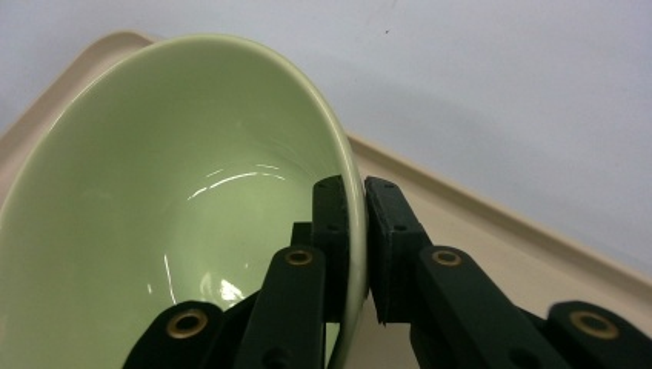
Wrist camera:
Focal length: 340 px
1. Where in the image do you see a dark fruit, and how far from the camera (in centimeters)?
I can't spot any dark fruit.
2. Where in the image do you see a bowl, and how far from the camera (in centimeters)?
154,191, 12.0 cm
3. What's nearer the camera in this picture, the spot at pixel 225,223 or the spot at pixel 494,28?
the spot at pixel 225,223
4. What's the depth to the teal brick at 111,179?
I'd need a view that shows the teal brick, and this one doesn't.
